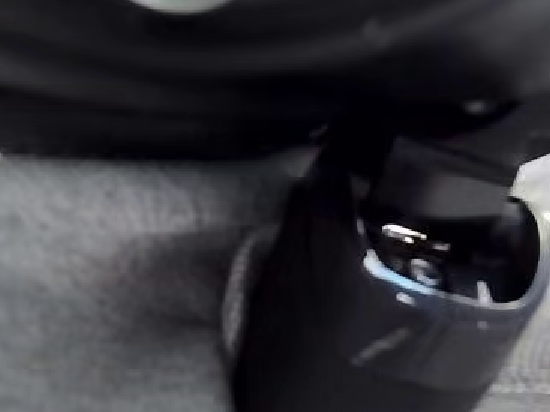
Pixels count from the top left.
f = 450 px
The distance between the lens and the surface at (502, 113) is 71 mm.
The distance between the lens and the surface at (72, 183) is 73 mm.
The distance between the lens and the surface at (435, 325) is 64 mm.
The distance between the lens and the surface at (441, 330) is 65 mm.
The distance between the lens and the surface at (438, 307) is 63 mm.
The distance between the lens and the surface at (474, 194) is 72 mm.
